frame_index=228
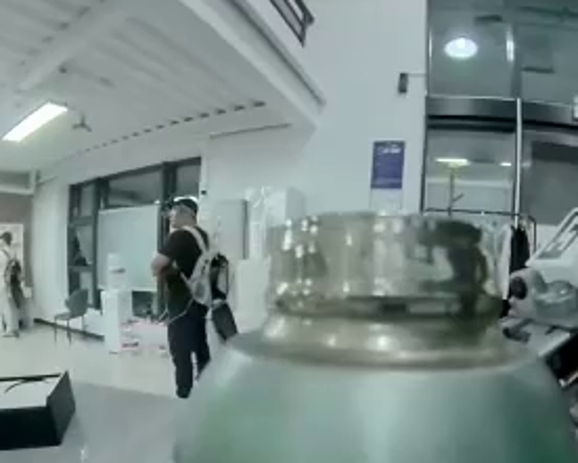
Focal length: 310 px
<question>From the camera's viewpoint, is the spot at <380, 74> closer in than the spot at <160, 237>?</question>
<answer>yes</answer>
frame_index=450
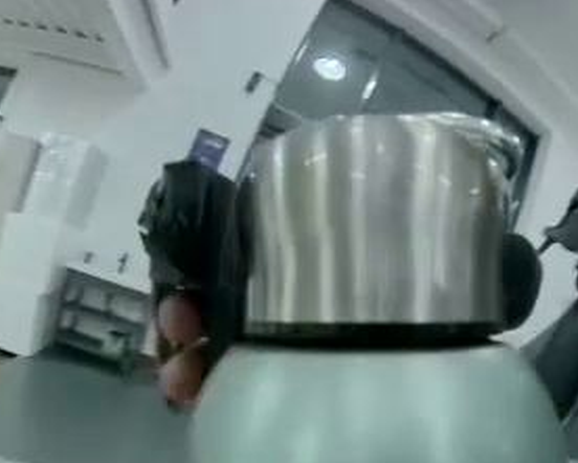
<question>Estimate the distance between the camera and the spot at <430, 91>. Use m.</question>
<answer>3.88 m</answer>
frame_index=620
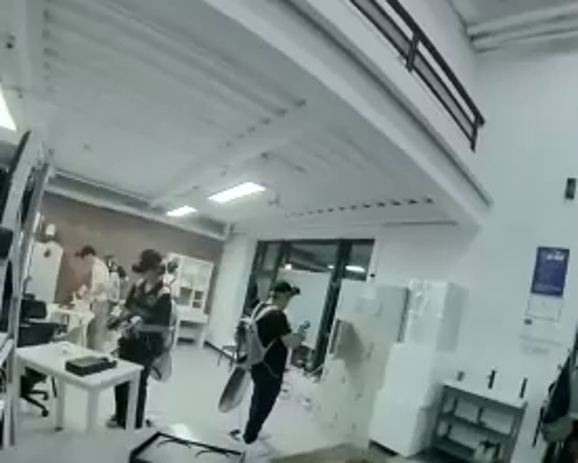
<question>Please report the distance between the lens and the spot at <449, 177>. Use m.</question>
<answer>2.51 m</answer>
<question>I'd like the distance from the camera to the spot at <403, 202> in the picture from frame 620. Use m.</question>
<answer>3.80 m</answer>
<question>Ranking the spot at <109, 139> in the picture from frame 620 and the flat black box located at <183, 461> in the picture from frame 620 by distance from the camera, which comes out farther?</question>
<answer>the spot at <109, 139> in the picture from frame 620</answer>
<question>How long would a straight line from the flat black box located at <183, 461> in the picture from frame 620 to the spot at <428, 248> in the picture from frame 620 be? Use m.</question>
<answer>3.38 m</answer>
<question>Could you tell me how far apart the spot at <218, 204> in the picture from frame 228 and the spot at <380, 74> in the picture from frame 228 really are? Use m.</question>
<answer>2.07 m</answer>
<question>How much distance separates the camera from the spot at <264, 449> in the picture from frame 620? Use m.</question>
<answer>2.58 m</answer>
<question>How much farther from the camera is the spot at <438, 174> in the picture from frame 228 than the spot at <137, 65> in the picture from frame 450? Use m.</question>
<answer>0.49 m</answer>
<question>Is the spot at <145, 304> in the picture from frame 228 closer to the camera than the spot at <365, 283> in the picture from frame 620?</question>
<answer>no</answer>
